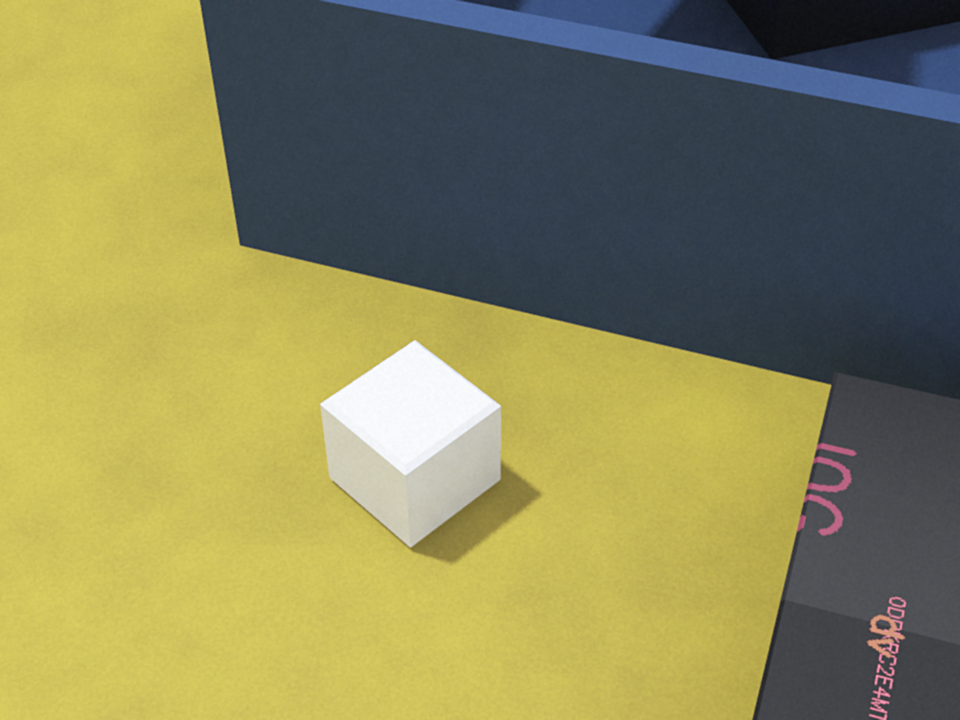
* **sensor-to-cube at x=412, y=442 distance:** 0.297 m
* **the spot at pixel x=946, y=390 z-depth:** 0.330 m
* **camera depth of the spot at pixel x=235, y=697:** 0.287 m
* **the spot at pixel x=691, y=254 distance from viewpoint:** 0.327 m
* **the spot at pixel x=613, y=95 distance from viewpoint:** 0.305 m
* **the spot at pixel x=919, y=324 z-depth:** 0.320 m
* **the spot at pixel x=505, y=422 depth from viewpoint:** 0.333 m
